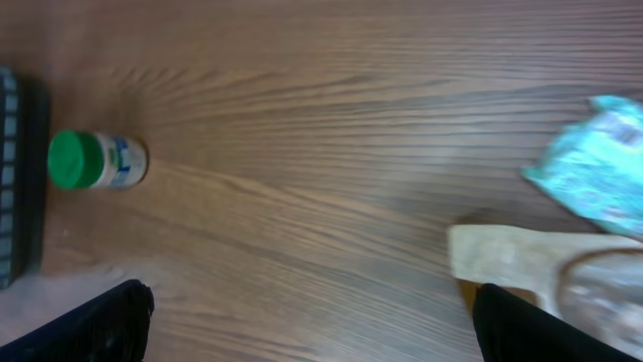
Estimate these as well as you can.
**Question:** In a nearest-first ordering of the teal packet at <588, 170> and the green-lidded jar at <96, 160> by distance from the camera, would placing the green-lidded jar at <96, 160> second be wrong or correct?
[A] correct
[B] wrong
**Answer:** A

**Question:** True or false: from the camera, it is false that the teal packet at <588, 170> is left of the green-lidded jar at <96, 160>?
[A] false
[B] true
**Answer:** B

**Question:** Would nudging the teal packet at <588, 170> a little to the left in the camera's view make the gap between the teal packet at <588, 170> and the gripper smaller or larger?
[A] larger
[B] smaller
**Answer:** B

